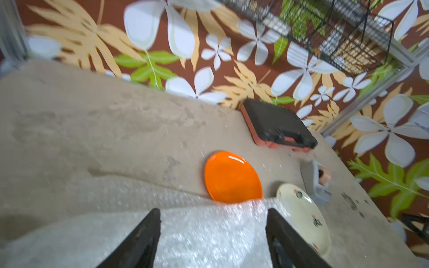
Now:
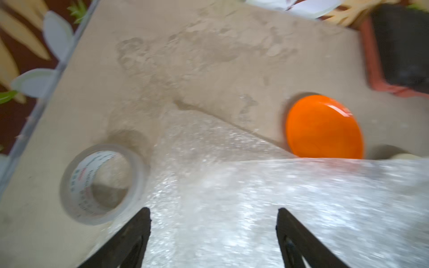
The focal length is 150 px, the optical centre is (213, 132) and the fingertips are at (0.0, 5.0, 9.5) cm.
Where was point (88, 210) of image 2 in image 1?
out of view
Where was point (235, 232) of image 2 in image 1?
out of view
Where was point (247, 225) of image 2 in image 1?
out of view
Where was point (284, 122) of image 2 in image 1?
[203, 175]
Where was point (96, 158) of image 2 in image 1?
out of view
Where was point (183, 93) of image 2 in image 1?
[102, 162]
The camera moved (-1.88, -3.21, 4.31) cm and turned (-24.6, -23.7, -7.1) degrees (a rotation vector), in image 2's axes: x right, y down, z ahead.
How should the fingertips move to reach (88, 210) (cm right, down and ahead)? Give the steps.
In image 1: out of view, so can't triangulate
Estimated depth ~ 20.1 cm
Right of the camera ~ -16.7 cm
Down from the camera ~ 9.9 cm
From the fingertips = (right, down, depth) - fingertips = (-16.7, 9.9, 20.1) - (0.0, 5.0, 9.5) = (-16.7, 4.9, 10.6) cm
Between the fingers? no
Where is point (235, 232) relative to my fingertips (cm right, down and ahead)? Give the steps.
In image 1: out of view, so can't triangulate
Estimated depth ~ 23.3 cm
Right of the camera ~ 3.5 cm
Down from the camera ~ 14.6 cm
From the fingertips = (right, down, depth) - fingertips = (3.5, 14.6, 23.3) - (0.0, 5.0, 9.5) = (3.5, 9.6, 13.8) cm
Between the fingers? no
